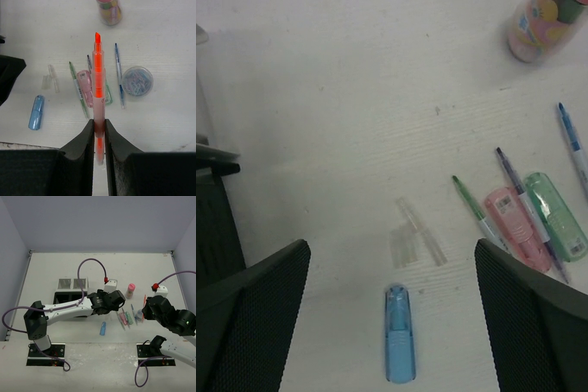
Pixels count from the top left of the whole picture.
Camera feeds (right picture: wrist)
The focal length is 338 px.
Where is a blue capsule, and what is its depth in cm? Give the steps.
Location: (399, 346)
Endpoints: (398, 285), (401, 383)
Apparent span = sqrt((401 - 398)^2 + (383 - 285)^2) = 98 px
Real span: about 8.6 cm
Distance = focal length * real span / apparent span = 338 * 8.6 / 98 = 29.7 cm
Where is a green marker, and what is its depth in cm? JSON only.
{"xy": [471, 204], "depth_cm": 29.9}
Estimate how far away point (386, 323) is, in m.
0.296
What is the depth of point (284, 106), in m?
0.291
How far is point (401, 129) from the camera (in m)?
0.296
